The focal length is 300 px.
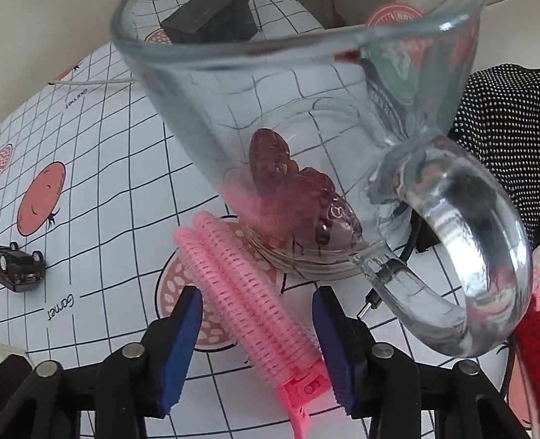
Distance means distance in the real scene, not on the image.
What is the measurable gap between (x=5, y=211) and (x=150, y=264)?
203mm

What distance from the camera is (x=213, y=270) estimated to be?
0.122m

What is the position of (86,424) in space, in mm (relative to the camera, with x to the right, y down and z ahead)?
(-106, 122, 122)

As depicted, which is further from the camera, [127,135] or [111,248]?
[127,135]

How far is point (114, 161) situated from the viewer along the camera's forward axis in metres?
0.190

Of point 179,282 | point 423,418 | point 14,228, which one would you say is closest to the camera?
point 423,418

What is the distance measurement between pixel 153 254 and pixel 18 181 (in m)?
0.203

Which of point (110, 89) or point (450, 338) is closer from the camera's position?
point (450, 338)

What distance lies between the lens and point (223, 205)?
156 mm

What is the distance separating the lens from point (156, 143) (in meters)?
0.187

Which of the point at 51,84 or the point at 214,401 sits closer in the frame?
the point at 214,401

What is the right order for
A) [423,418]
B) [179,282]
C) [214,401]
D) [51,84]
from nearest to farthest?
[423,418] < [214,401] < [179,282] < [51,84]

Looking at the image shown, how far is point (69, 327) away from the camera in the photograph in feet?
0.486

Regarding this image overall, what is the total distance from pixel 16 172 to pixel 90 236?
0.167 m

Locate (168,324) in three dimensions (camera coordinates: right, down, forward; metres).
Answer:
(-0.031, 0.033, 0.085)

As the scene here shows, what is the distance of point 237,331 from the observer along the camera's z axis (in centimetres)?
11.0

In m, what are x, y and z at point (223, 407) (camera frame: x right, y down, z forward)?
(-0.020, 0.086, 0.118)

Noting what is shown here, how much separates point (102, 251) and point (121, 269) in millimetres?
21

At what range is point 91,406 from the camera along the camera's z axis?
58mm

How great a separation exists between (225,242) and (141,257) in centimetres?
6.2

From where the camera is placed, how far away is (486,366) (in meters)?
0.099

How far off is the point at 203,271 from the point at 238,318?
2.5cm

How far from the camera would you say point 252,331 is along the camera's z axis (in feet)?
0.357
